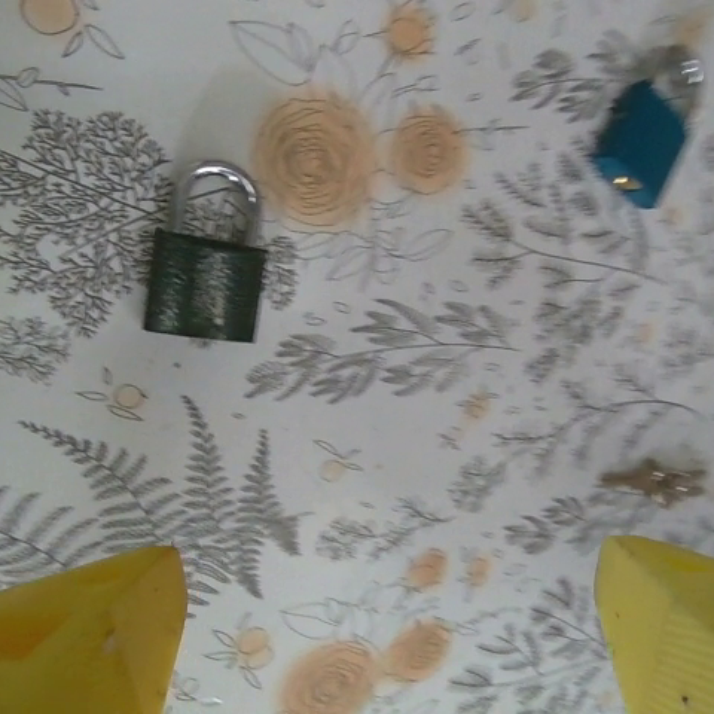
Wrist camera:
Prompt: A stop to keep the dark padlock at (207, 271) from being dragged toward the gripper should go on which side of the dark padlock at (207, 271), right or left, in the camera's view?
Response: right

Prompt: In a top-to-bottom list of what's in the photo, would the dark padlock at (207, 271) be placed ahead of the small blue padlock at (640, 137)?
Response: no

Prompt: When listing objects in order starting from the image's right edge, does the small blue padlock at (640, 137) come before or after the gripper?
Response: before

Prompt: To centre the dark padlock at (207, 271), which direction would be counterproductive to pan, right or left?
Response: right

